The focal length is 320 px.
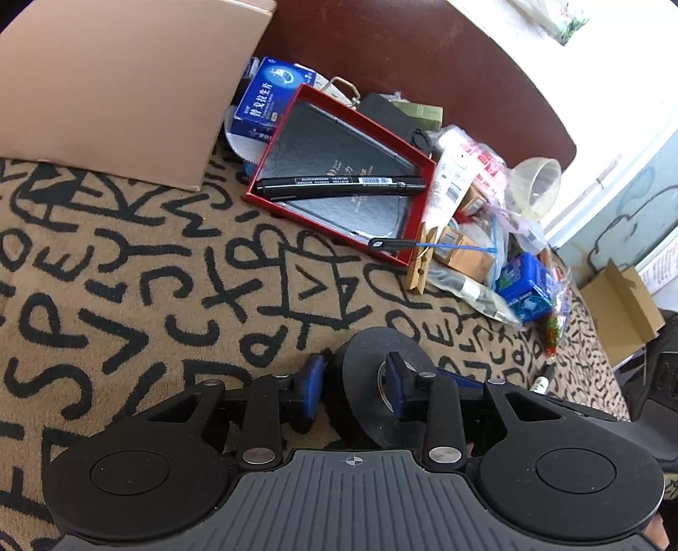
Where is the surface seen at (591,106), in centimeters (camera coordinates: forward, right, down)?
(45.1, 52.3, -39.4)

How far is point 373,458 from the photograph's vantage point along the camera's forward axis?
6.0 centimetres

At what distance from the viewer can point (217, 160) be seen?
21.5cm

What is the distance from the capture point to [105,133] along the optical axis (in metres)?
0.122

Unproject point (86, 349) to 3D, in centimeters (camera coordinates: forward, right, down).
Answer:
(9.8, -11.2, 2.6)

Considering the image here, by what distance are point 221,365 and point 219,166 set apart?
154mm

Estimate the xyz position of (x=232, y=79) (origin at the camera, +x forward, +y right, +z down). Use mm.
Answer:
(127, -60, -106)

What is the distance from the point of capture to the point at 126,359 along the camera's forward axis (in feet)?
0.352

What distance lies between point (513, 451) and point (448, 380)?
43 millimetres

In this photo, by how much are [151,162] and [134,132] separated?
0.081 ft

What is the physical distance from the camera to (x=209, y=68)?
11.7cm

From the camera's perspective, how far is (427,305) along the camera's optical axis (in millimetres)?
255

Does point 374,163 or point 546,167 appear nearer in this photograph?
point 374,163

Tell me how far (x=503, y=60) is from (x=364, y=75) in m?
0.226

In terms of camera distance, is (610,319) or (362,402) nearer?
(362,402)

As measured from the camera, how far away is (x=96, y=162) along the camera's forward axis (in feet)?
0.443

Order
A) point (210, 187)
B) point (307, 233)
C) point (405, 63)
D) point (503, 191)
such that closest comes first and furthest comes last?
point (210, 187) → point (307, 233) → point (503, 191) → point (405, 63)

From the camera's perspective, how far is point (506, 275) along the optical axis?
34.1 centimetres

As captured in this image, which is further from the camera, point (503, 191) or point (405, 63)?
point (405, 63)

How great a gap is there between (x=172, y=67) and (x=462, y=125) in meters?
0.465

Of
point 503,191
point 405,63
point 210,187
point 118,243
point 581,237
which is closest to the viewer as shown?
point 118,243

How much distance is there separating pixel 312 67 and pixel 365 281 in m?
0.315

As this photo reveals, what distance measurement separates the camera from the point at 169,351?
0.400 ft
